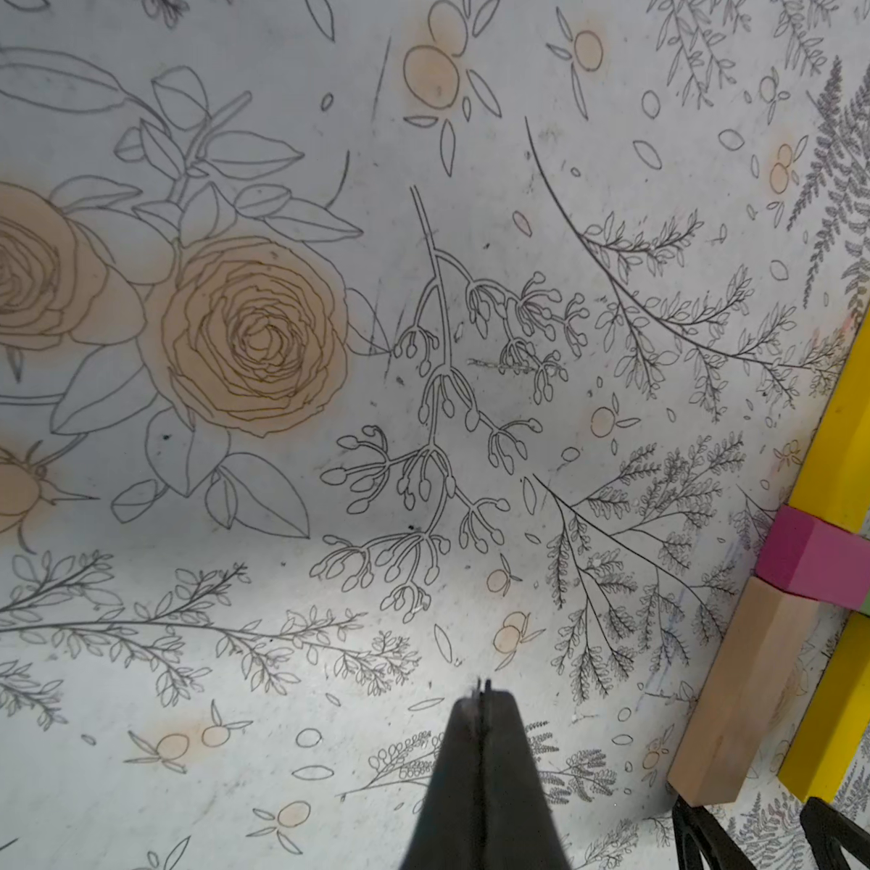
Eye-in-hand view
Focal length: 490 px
Q1. depth of the wood block at column 774, row 618
A1. About 0.19 metres.

Q2. Would you mind estimating how wide the wood block at column 774, row 618 is?
A2. About 0.03 metres.

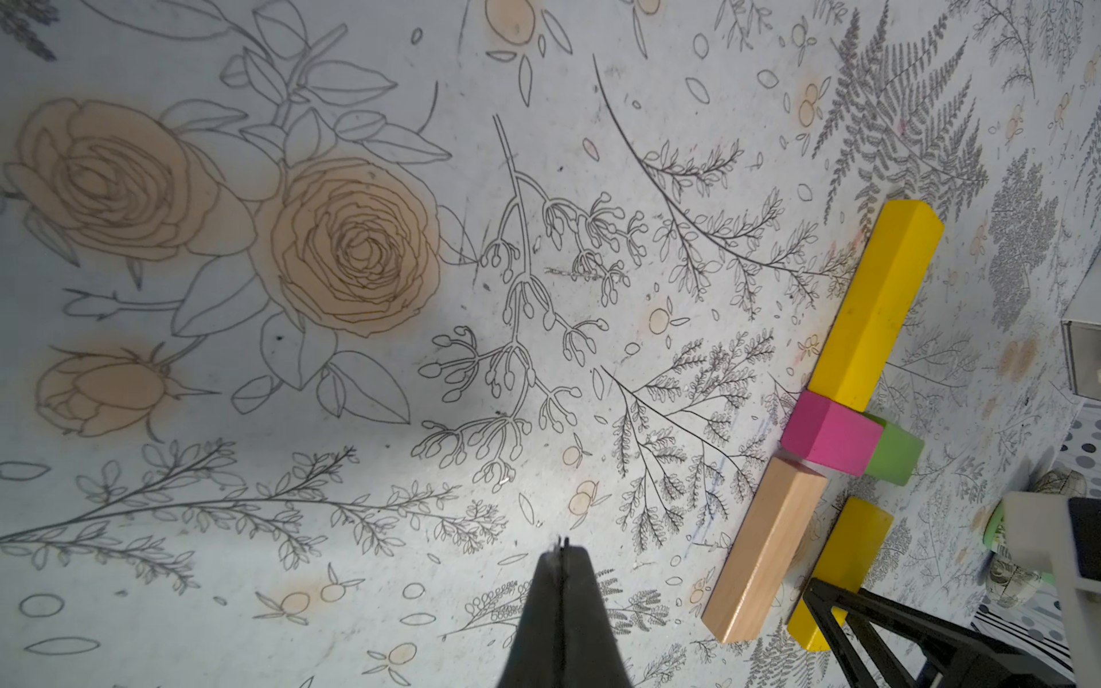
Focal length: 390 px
Q3. depth of the yellow block at column 908, row 233
A3. About 0.18 metres.

Q4. Would you mind estimating how wide the yellow block at column 908, row 233 is?
A4. About 0.03 metres.

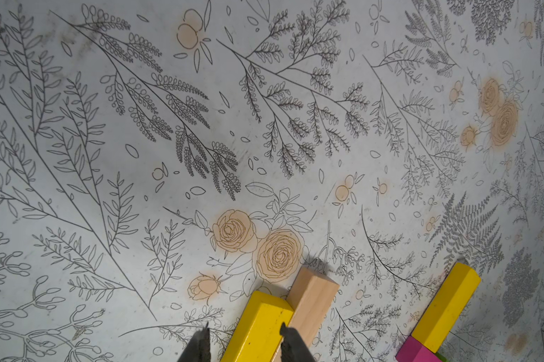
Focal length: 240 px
Q5. depth of the magenta block at column 415, row 356
A5. About 0.25 metres.

